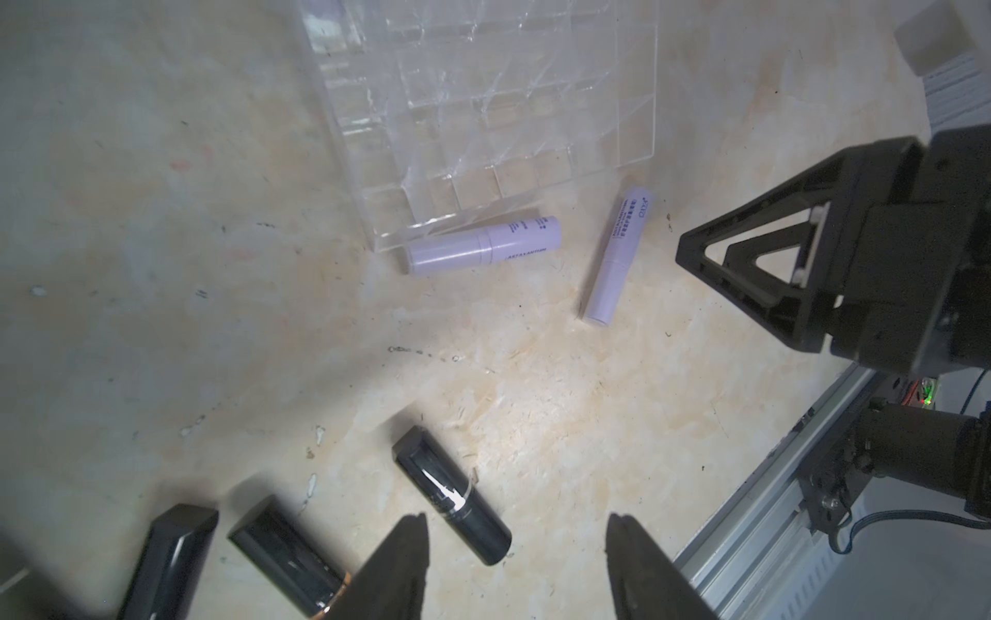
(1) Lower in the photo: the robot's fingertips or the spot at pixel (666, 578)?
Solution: the spot at pixel (666, 578)
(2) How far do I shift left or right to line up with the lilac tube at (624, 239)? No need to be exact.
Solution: right by 0.07 m
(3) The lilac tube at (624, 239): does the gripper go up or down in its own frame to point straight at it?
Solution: up
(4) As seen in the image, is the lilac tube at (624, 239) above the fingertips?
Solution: yes
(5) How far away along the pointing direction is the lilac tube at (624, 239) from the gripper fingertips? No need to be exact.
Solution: approx. 0.14 m
